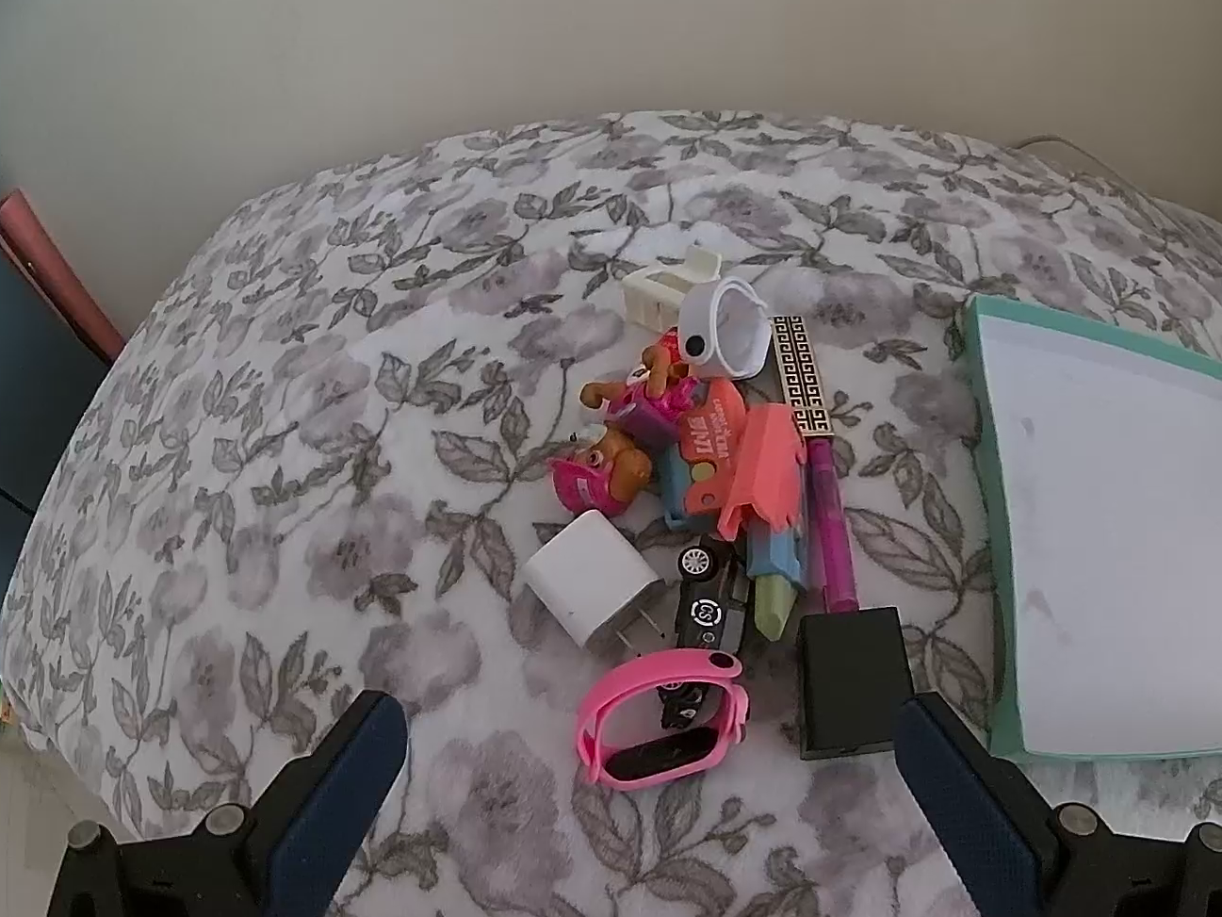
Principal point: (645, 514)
x, y, z in inches of the pink watch relative to the camera (x right, y down, z forward)? (0.8, 3.2, 8.0)
